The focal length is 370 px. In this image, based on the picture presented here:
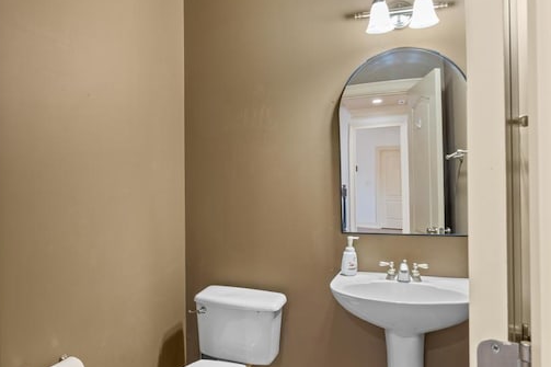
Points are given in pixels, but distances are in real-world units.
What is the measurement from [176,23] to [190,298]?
156cm

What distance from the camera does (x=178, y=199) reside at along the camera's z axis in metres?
2.05

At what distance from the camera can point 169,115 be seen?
1.96m

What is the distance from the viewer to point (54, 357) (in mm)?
1247

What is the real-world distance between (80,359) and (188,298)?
30.8 inches

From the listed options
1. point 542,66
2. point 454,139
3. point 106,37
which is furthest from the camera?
point 454,139

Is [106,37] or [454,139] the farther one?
[454,139]

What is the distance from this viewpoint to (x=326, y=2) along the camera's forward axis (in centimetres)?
191

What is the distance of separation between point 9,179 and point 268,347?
1342 mm

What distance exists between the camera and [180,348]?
2.05m

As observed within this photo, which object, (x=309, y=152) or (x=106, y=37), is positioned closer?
(x=106, y=37)

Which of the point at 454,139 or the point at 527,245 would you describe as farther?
the point at 454,139

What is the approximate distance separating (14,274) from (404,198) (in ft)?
5.35

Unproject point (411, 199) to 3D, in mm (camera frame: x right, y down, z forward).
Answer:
(647, 78, 1845)

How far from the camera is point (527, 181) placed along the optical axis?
442 mm

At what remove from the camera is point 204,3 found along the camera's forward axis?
6.81ft

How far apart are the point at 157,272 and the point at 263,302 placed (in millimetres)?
557

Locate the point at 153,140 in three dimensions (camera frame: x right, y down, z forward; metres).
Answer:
(-0.62, -0.22, 1.83)

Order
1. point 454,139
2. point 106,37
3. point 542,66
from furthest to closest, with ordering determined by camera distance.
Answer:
point 454,139 → point 106,37 → point 542,66

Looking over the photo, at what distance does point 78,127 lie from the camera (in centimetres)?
136

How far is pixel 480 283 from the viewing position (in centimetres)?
47

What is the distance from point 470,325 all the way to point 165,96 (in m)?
1.79

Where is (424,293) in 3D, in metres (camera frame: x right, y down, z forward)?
(0.65, 0.48, 1.71)
